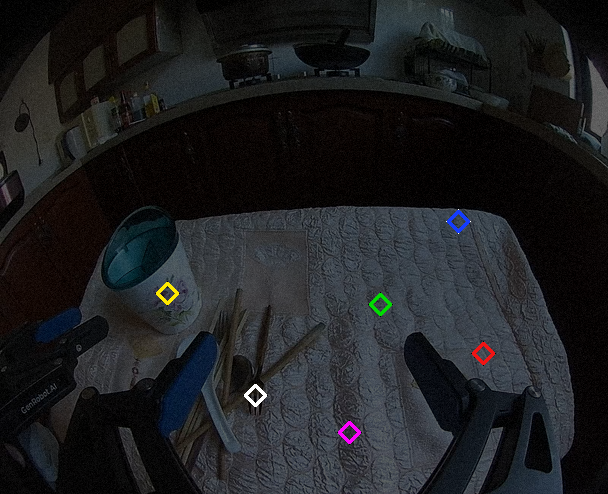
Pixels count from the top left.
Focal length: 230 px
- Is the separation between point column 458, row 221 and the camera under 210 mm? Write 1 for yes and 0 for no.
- 0
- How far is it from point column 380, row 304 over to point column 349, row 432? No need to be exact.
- About 169 mm apart.
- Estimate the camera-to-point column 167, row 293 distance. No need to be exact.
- Around 244 mm.
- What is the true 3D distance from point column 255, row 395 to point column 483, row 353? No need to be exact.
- Roughly 282 mm in a straight line.
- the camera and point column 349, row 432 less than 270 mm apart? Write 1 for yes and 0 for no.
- 1
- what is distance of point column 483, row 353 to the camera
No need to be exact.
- Approximately 221 mm.
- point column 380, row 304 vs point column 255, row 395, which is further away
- I'd go with point column 380, row 304.
